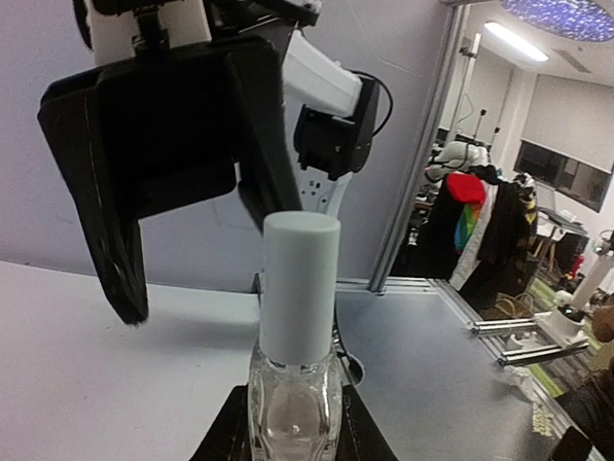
Need to know the nearer one: the surface at (x=456, y=98) or the surface at (x=390, y=367).
Answer:
the surface at (x=390, y=367)
Is distance camera to the surface at (x=285, y=45) smaller than 10 centimeters?
Answer:
no
Estimate the camera's range to the surface at (x=545, y=297). Give it in centimetres. Round it.
Answer:
294 centimeters
Please determine whether the surface at (x=404, y=169) is closer to the camera than the surface at (x=512, y=40).
Answer:
yes
From the surface at (x=221, y=280), how far is the surface at (x=390, y=367)? Give it in centimetres. Round it.
Answer:
41 centimeters
How much distance separates the camera from the surface at (x=221, y=280)? Give it in centimetres. Round it.
Answer:
78 centimeters
